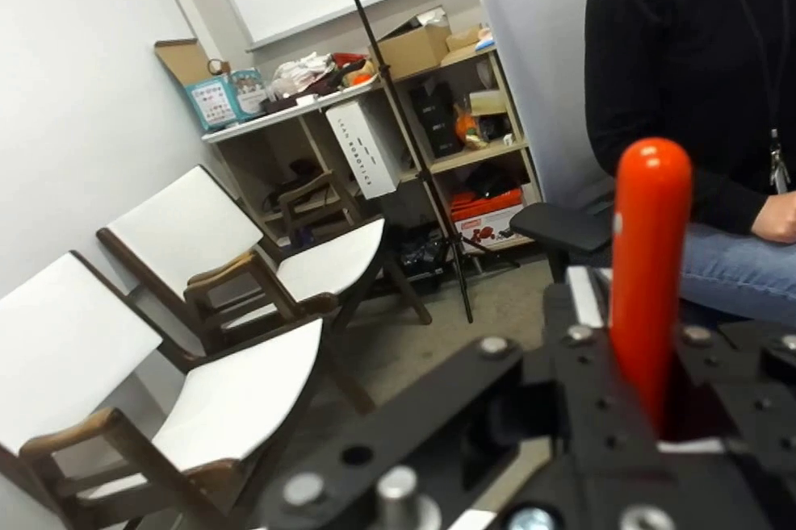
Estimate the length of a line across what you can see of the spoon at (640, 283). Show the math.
Physical span ≈ 1.3 cm
Edge pixels: (610, 281), (679, 287)
Span in pixels = √((679 − 610)² + (287 − 281)²) = 69 px
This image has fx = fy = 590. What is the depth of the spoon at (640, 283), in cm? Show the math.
Distance from the camera = focal length × physical span / span in pixels = 590 × 1.3 / 69 = 11.1 cm
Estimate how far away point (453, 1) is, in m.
2.210
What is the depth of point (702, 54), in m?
0.922
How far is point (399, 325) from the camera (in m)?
2.348
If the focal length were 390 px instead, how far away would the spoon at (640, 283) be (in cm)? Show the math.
Distance from the camera = focal length × physical span / span in pixels = 390 × 1.3 / 69 = 7.3 cm
